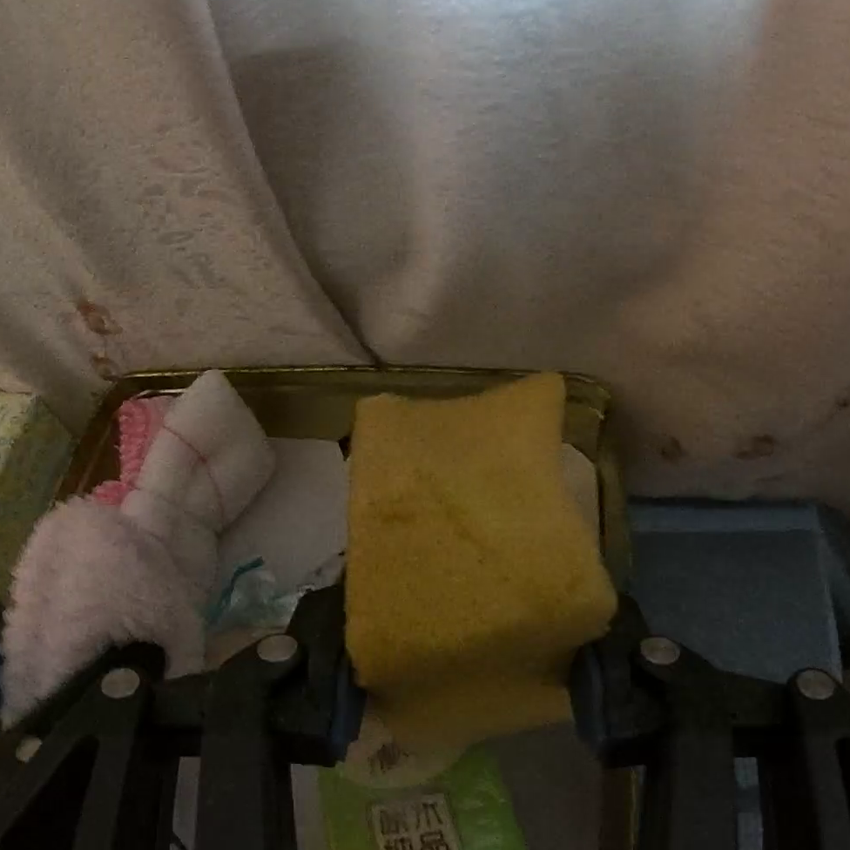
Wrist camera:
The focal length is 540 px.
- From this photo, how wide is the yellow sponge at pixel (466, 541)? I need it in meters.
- 0.040 meters
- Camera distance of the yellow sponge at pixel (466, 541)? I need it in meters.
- 0.080 meters
